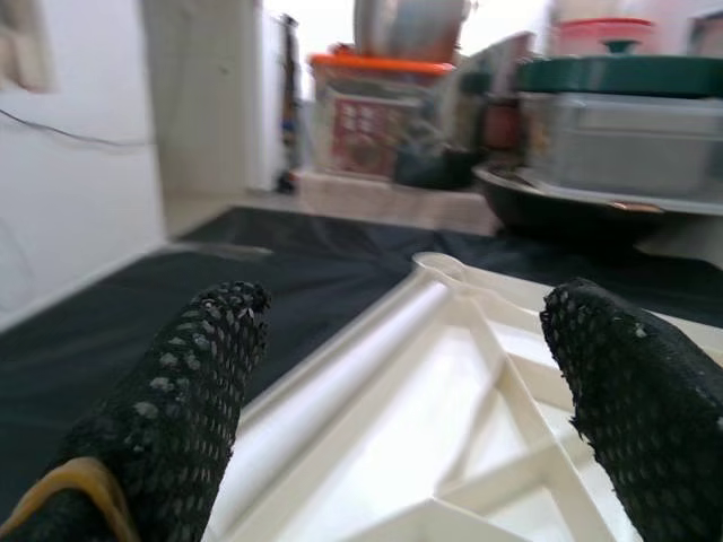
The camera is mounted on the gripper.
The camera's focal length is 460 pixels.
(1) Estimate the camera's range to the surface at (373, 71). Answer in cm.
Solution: 99.1 cm
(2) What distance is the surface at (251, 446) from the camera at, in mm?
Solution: 249 mm
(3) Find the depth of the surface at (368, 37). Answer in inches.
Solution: 41.1 in
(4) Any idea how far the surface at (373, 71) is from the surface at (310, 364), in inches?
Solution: 32.7 in
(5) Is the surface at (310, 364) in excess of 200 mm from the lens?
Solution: yes
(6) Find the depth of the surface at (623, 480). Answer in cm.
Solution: 7.3 cm
